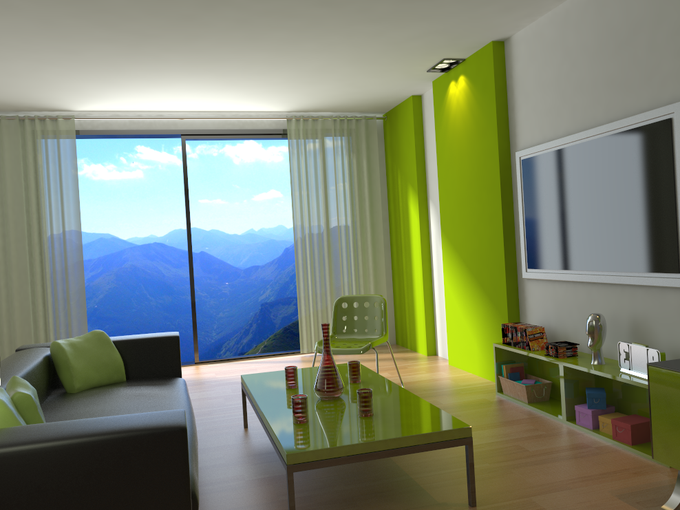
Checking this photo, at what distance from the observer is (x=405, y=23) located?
13.5ft

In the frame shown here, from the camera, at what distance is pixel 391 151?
268 inches

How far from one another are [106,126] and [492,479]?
5.12 meters

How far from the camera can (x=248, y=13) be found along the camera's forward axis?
3.79 m

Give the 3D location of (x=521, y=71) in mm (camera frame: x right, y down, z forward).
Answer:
(1317, -1334, 4420)

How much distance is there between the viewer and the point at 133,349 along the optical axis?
13.3 feet

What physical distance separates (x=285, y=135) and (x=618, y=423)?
15.1 feet

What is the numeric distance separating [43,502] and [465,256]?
4.01 metres

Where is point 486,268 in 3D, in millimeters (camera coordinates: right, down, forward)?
(1173, 110, 4887)

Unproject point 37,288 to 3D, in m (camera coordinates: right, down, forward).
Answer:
(-2.92, 0.33, 5.90)

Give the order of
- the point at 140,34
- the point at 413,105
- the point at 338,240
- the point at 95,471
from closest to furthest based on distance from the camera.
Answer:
the point at 95,471
the point at 140,34
the point at 413,105
the point at 338,240

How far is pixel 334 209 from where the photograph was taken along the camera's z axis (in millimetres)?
6700

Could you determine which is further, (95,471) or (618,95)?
(618,95)

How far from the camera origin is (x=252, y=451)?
3.53 metres

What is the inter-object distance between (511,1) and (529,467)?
9.12 feet

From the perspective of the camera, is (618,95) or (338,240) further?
(338,240)

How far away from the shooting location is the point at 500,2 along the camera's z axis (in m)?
3.85

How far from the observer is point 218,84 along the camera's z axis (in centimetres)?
534

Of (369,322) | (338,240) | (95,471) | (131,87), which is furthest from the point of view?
(338,240)

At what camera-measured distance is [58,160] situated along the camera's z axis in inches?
236

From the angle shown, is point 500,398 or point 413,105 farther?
point 413,105

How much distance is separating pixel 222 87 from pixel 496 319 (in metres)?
3.09

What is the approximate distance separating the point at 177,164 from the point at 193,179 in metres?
0.43
